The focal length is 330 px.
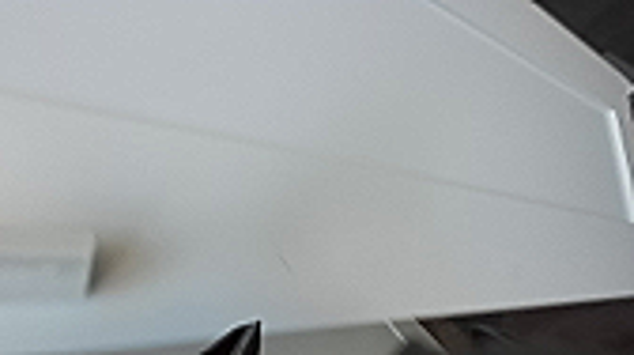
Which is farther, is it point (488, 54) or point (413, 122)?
point (488, 54)

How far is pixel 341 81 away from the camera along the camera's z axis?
1.190 ft

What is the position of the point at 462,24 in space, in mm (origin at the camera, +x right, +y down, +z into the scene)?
(244, -246, 518)

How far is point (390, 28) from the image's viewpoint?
0.43 m

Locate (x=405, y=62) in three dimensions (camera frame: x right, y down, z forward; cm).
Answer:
(12.6, -15.3, 42.6)

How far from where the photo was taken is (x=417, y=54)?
0.44m

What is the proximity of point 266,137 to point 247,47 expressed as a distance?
0.09 meters

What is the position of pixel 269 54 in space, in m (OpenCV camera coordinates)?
(-0.037, -0.124, 0.324)

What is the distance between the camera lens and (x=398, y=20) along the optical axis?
1.439ft

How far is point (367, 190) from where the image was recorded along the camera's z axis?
1.123 ft

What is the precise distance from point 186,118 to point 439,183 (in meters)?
0.30

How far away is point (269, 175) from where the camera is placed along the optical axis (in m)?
0.29

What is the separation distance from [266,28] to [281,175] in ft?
0.50

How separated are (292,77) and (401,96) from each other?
0.499 ft

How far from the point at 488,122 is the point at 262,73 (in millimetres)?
359

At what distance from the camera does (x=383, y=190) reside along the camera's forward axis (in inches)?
13.89

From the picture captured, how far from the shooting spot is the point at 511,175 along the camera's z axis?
1.593 feet

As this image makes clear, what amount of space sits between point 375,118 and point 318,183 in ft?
0.38

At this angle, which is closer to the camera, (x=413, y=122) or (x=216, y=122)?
(x=216, y=122)

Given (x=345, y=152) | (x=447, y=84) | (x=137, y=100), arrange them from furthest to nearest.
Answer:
1. (x=447, y=84)
2. (x=345, y=152)
3. (x=137, y=100)

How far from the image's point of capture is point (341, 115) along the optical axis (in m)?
0.35

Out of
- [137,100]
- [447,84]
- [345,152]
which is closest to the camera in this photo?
[137,100]
